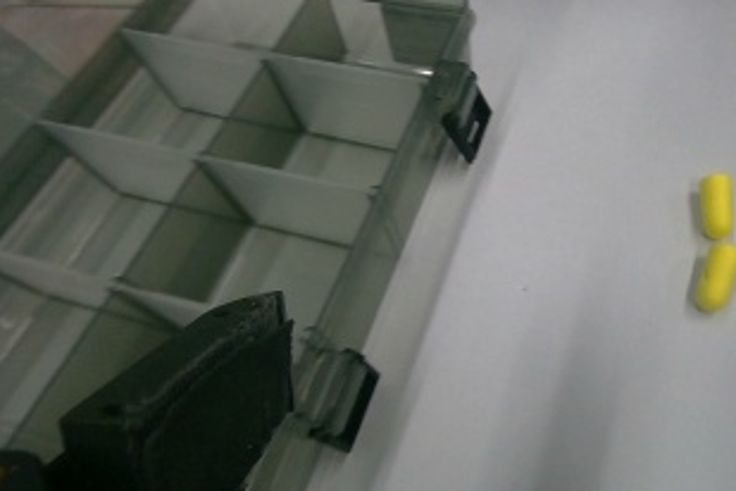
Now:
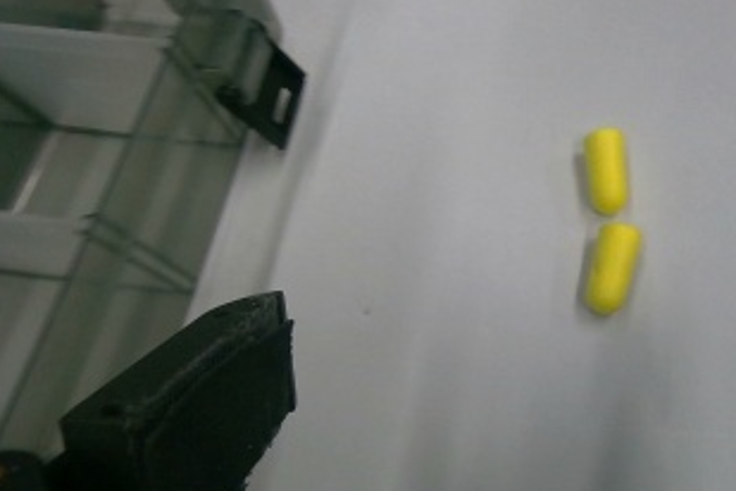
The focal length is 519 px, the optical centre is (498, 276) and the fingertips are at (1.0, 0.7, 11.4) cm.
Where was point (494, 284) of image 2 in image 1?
[622, 281]
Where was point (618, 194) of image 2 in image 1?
[725, 223]
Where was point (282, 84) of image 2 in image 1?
[476, 118]
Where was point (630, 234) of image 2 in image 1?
[735, 251]
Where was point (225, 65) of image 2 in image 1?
[452, 100]
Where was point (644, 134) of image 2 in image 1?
out of view
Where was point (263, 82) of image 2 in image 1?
[469, 113]
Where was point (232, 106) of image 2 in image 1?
[449, 128]
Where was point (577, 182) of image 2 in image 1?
[691, 213]
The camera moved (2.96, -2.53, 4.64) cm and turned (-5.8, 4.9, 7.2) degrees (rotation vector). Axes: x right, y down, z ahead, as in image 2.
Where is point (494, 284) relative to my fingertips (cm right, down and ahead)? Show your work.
Same point in image 1: (622, 281)
Lens distortion: small
With the camera's turn undone = (622, 281) rotated by (5.8, -4.9, -7.2) degrees = (573, 216)
Shift in x = 573 − 494 = 79 px
Pixels from centre = 573 − 498 = 75 px
Depth = (focal length × move right − pixels from centre × move ahead) ÷ shift = (519 × 2.96 − 75 × 4.64) ÷ 79 = (1536.24 − 348) ÷ 79 = 1188.24 ÷ 79 = 15.0 cm
Right of the camera = (x − centre x) × depth ÷ focal length = (494 − 498) × 15.0 ÷ 519 = -0.1 cm
Down from the camera = (y − centre y) × depth ÷ focal length = (284 − 276) × 15.0 ÷ 519 = 0.2 cm
From the fingertips = (right, down, depth) − fingertips = (-0.1, 0.2, 15.0) − (1.0, 0.7, 11.4) = (-1.1, -0.5, 3.6) cm
Is that point where the fingertips would close? no
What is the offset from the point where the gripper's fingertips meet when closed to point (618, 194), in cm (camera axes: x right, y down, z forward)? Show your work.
Same point in image 1: (725, 223)
Lens distortion: small
With the camera's turn undone = (725, 223) rotated by (5.8, -4.9, -7.2) degrees = (666, 147)
Shift in x = 666 − 618 = 48 px
Pixels from centre = 666 − 498 = 168 px
Depth = (focal length × move right − pixels from centre × move ahead) ÷ shift = (519 × 2.96 − 168 × 4.64) ÷ 48 = (1536.24 − 779.52) ÷ 48 = 756.72 ÷ 48 = 15.8 cm
Right of the camera = (x − centre x) × depth ÷ focal length = (618 − 498) × 15.8 ÷ 519 = 3.7 cm
Down from the camera = (y − centre y) × depth ÷ focal length = (194 − 276) × 15.8 ÷ 519 = -2.5 cm
From the fingertips = (right, down, depth) − fingertips = (3.7, -2.5, 15.8) − (1.0, 0.7, 11.4) = (2.7, -3.2, 4.4) cm
Is that point where the fingertips would close? no
